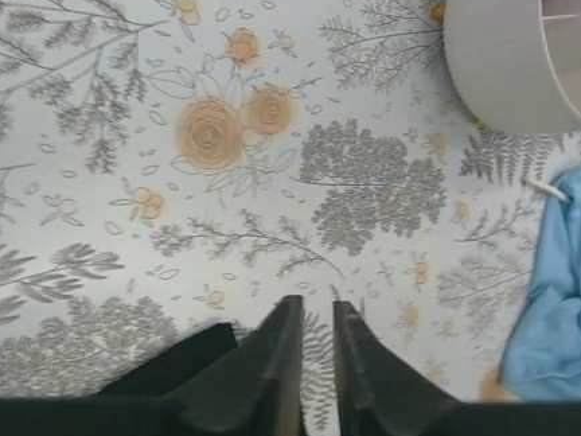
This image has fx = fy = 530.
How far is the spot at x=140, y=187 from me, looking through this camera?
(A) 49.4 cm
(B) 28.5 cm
B
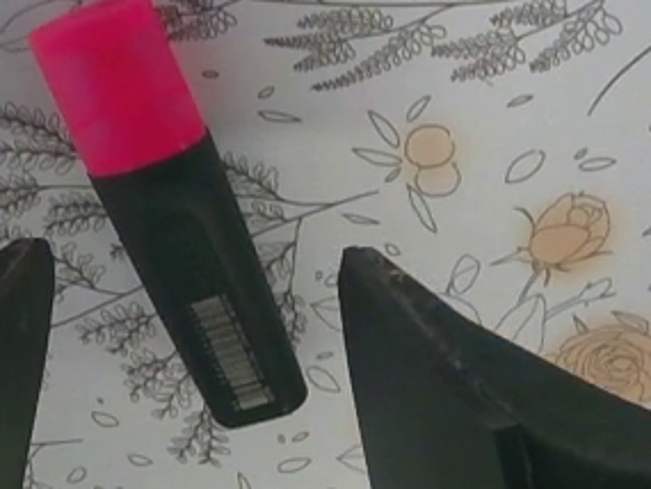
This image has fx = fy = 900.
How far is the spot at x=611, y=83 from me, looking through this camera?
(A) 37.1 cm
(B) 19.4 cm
B
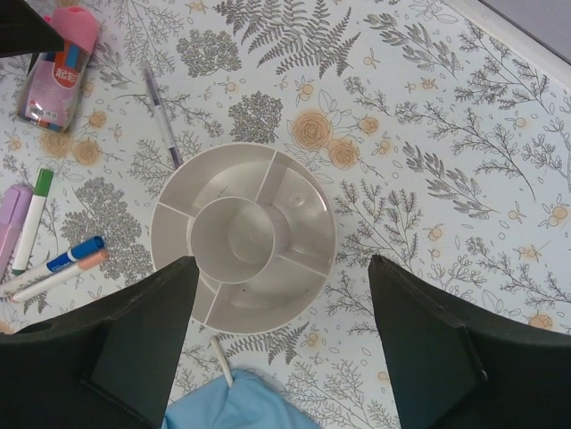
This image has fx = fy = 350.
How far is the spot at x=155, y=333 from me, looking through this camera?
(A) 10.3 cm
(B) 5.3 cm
A
